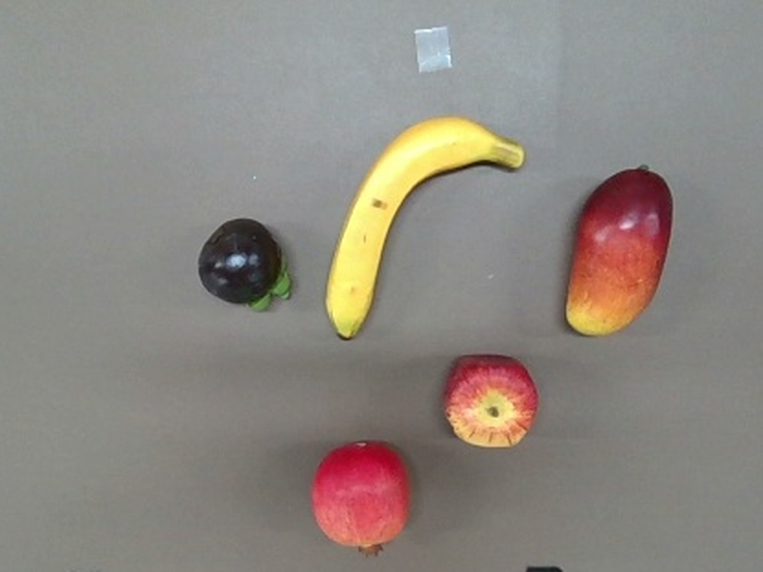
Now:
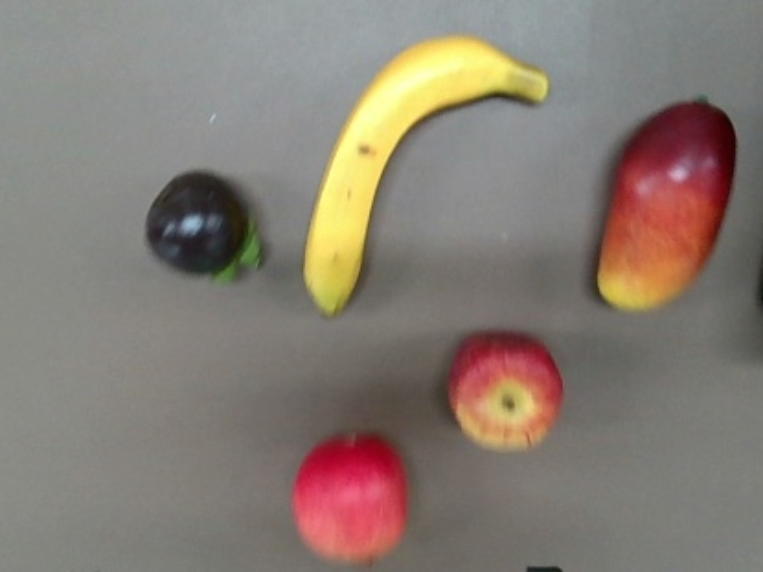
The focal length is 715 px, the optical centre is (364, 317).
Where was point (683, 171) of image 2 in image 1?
[630, 223]
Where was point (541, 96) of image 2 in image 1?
[518, 164]
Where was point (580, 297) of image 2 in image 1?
[551, 324]
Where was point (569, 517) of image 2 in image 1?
[546, 517]
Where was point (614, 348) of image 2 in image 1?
[582, 370]
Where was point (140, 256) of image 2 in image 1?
[192, 287]
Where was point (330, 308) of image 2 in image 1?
[346, 332]
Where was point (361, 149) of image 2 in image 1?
[374, 203]
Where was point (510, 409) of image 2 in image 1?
[494, 415]
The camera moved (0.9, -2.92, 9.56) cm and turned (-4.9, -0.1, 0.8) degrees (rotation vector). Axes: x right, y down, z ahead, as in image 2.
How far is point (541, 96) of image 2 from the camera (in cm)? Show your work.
Same point in image 1: (518, 164)
Lens distortion: small
Without the rotation = (518, 164) rotated by (4.9, 0.1, -0.8) degrees = (520, 96)
Disparity in x = 520 - 541 = -21 px
Pixels from centre = 520 - 364 = 156 px
Depth = (focal length × move right - pixels from centre × move ahead) / disparity = (715 × 0.9 - 156 × 9.56) / (-21) = (643.5 - 1491.36) / (-21) = -847.86 / (-21) = 40.4 cm
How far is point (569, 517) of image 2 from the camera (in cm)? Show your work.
Same point in image 1: (546, 517)
Lens distortion: small
Without the rotation = (546, 517) rotated by (4.9, 0.1, -0.8) degrees = (546, 450)
Disparity in y = 450 - 517 = -67 px
Pixels from centre = 450 - 317 = 133 px
Depth = (focal length × move down - pixels from centre × move ahead) / disparity = (715 × (-2.92) - 133 × 9.56) / (-67) = (-2087.8 - 1271.48) / (-67) = -3359.28 / (-67) = 50.1 cm
